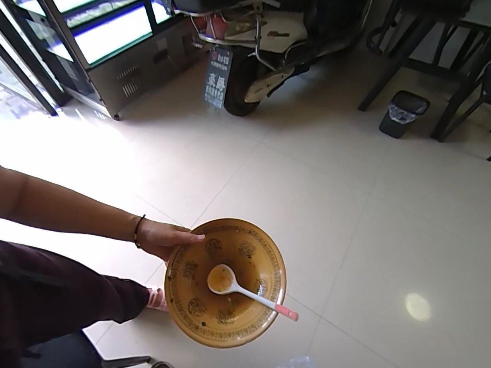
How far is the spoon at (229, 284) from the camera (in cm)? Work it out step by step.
Opposite edges: (214, 266), (296, 321)
Physical size across the view ~ 16.7 cm
Size in the image = sqrt((296 - 214)**2 + (321 - 266)**2) = 99 px
Focal length ~ 230 px
Depth = focal length * physical size / size in the image = 230 * 16.7 / 99 = 38.8 cm
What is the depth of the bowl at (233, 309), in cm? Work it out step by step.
Opposite edges: (225, 218), (225, 348)
Physical size across the view ~ 22.9 cm
Size in the image = 348 - 218 = 130 px
Depth = focal length * physical size / size in the image = 230 * 22.9 / 130 = 40.5 cm
